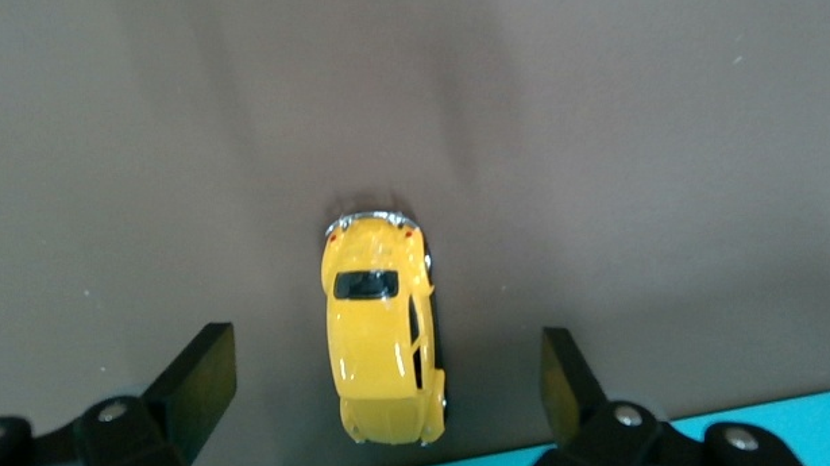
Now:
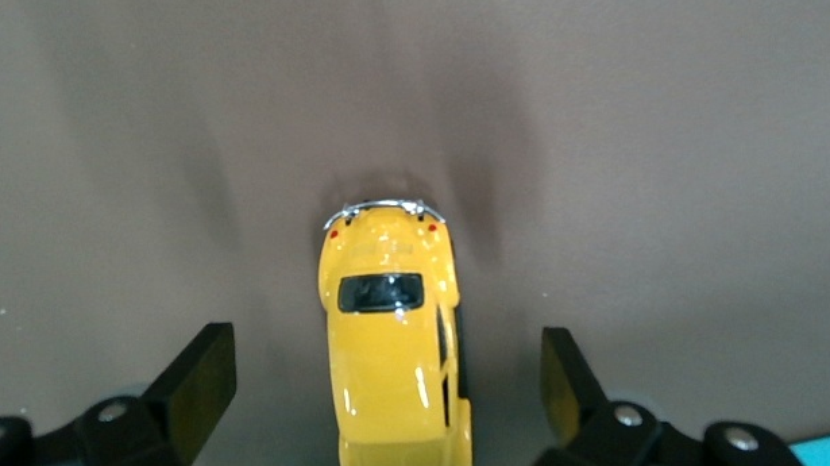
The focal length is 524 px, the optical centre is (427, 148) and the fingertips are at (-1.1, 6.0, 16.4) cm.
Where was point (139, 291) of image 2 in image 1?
[187, 278]
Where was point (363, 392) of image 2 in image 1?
[355, 361]
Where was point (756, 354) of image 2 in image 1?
[680, 339]
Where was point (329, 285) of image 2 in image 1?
[329, 278]
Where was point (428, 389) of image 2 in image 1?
[403, 360]
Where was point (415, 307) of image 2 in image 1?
[392, 296]
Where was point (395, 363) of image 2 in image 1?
[378, 339]
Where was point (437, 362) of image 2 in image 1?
[409, 340]
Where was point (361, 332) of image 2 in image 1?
[351, 315]
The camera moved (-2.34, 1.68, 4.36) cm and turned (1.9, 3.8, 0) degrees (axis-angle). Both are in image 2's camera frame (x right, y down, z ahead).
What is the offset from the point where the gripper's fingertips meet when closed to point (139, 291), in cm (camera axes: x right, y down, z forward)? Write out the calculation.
Same point in image 1: (187, 278)
Lens distortion: small, but there's too little parallax to triangulate reliably
Depth by eye ≈ 19.6 cm
Right of the camera = (x − centre x) × depth ÷ focal length = (139 − 427) × 19.6 ÷ 524 = -10.8 cm
Down from the camera = (y − centre y) × depth ÷ focal length = (291 − 148) × 19.6 ÷ 524 = 5.3 cm
From the fingertips = (right, down, depth) − fingertips = (-10.8, 5.3, 19.6) − (-1.1, 6.0, 16.4) = (-9.7, -0.7, 3.2) cm
Between the fingers? no
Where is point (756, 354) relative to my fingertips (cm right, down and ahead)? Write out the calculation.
Same point in image 1: (680, 339)
Lens distortion: small
Without the rotation = (680, 339) rotated by (-1.9, -3.8, 0) degrees = (641, 353)
Shift in x = 641 − 756 = -115 px
Pixels from centre = 641 − 427 = 214 px
Depth = (focal length × move right − pixels from centre × move ahead) ÷ shift = (524 × (-2.34) − 214 × 4.36) ÷ (-115) = (-1226.16 − 933.04) ÷ (-115) = -2159.2 ÷ (-115) = 18.8 cm
Right of the camera ≈ 12.0 cm
Down from the camera ≈ 7.5 cm
From the fingertips = (right, down, depth) − fingertips = (12.0, 7.5, 18.8) − (-1.1, 6.0, 16.4) = (13.1, 1.5, 2.4) cm
Between the fingers? no
